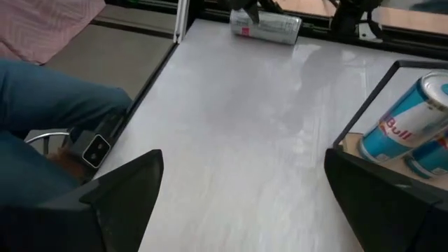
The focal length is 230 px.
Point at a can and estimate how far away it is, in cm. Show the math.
Pixel: (277, 27)
Edge pixels: (230, 19), (298, 31)
Apparent span = √((298 - 230)² + (31 - 19)²) = 69 px
Real span ≈ 15.1 cm
Depth = focal length × real span / apparent span = 230 × 15.1 / 69 = 50.3 cm
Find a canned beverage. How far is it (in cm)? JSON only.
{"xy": [414, 120], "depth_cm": 23.3}
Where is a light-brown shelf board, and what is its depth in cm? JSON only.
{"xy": [352, 141], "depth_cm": 33.9}
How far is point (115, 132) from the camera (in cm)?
40.0
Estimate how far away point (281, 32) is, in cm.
49.5
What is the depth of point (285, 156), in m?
0.38
